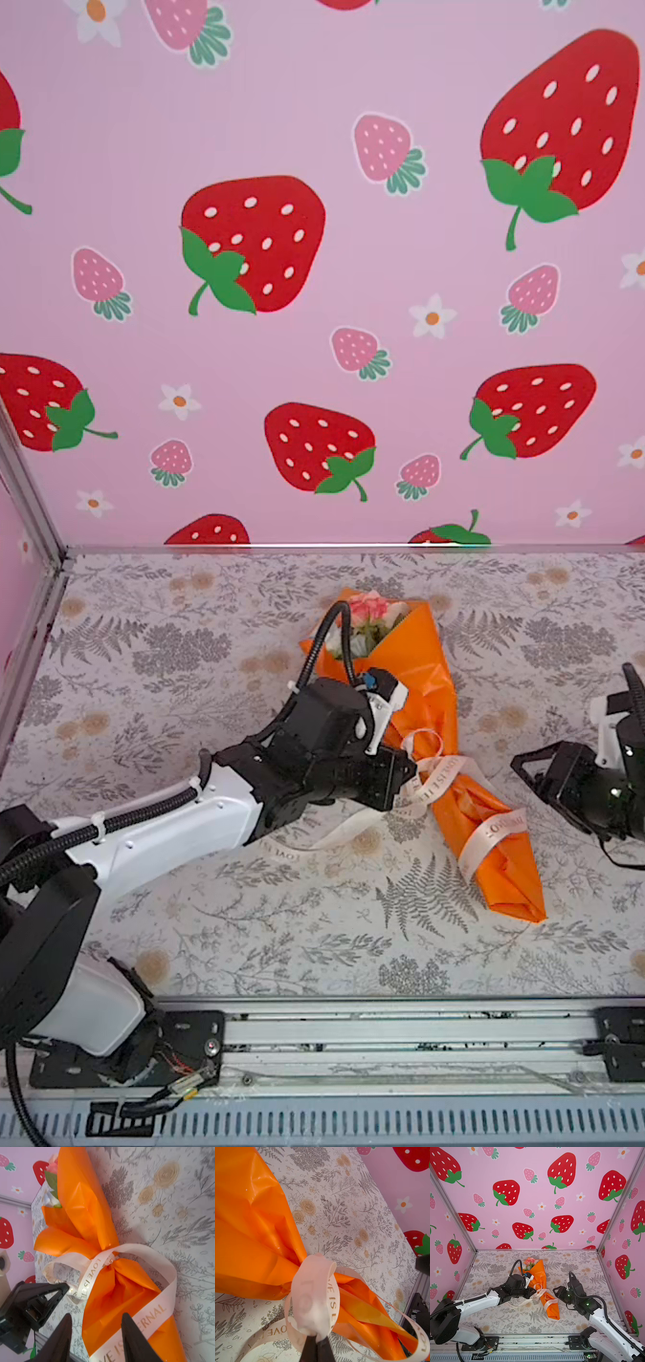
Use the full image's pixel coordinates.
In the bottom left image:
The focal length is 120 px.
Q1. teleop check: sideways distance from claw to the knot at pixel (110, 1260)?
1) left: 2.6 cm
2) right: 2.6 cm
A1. 2

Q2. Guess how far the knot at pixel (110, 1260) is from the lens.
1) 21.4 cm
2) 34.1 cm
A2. 1

